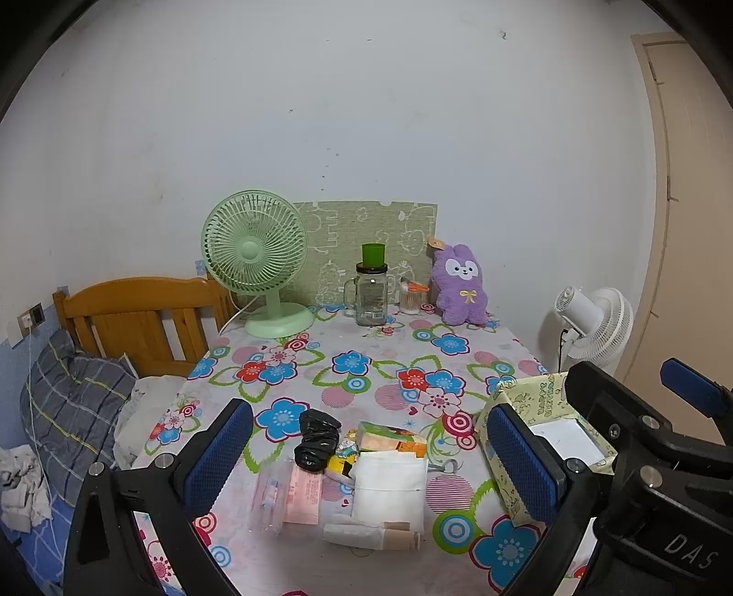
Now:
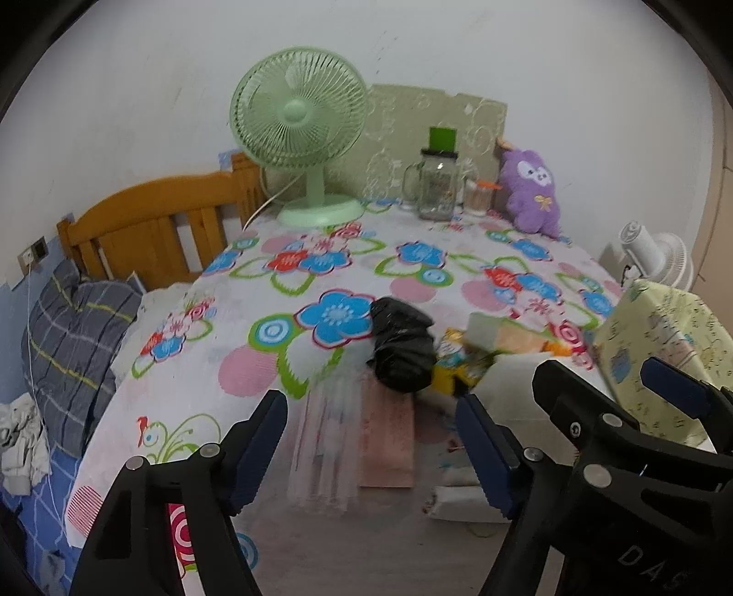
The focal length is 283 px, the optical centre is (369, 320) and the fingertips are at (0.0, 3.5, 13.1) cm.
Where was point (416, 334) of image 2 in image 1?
[324, 436]
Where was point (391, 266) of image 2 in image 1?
[325, 376]
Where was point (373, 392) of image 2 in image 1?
[298, 470]
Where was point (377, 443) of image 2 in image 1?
[297, 499]
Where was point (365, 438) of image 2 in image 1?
[291, 497]
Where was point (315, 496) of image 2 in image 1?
[260, 525]
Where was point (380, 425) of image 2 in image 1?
[300, 489]
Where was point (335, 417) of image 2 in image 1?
[273, 484]
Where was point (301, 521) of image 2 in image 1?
[255, 540]
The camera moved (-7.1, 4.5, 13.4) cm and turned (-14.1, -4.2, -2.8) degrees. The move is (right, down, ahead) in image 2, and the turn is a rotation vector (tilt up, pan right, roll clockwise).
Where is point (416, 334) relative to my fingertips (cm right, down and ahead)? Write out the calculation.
Same point in image 1: (324, 436)
Lens distortion: too large to triangulate
Depth by eye ≈ 21.4 cm
Right of the camera = (x - centre x) × depth / focal length = (416 - 369) × 21.4 / 283 = 3.6 cm
Down from the camera = (y - centre y) × depth / focal length = (334 - 320) × 21.4 / 283 = 1.1 cm
From the fingertips = (right, down, depth) - fingertips = (3.6, 1.1, 21.4) - (0.0, 3.5, 13.1) = (3.6, -2.4, 8.3) cm
Is that point where the fingertips would close? no
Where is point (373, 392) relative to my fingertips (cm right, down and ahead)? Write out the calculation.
Same point in image 1: (298, 470)
Lens distortion: too large to triangulate
Depth by eye ≈ 20.1 cm
Right of the camera = (x - centre x) × depth / focal length = (373 - 369) × 20.1 / 283 = 0.3 cm
Down from the camera = (y - centre y) × depth / focal length = (392 - 320) × 20.1 / 283 = 5.1 cm
From the fingertips = (right, down, depth) - fingertips = (0.3, 5.1, 20.1) - (0.0, 3.5, 13.1) = (0.3, 1.6, 7.0) cm
Is that point where the fingertips would close? no
